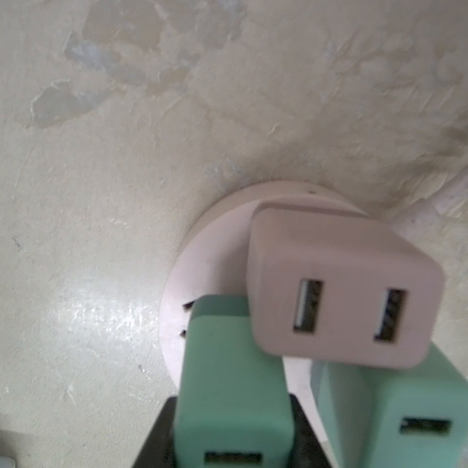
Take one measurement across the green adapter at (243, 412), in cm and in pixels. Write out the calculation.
Physical span ≈ 2.4 cm
Endpoints: (176, 412), (292, 412)
Span in the image = 292 − 176 = 116 px
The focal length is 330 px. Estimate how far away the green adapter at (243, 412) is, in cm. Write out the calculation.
Distance from the camera = focal length × physical span / span in the image = 330 × 2.4 / 116 = 6.8 cm
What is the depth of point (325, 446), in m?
0.145
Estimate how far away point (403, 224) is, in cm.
14.2
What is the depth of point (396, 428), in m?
0.080
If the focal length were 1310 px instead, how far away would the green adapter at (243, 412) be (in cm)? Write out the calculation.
Distance from the camera = focal length × physical span / span in the image = 1310 × 2.4 / 116 = 27.1 cm
